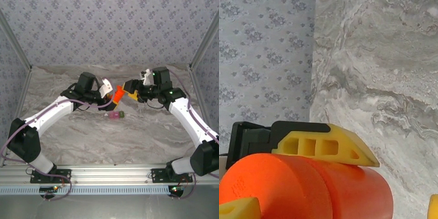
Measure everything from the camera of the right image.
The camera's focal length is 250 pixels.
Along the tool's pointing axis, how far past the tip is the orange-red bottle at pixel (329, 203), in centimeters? 0.5 cm
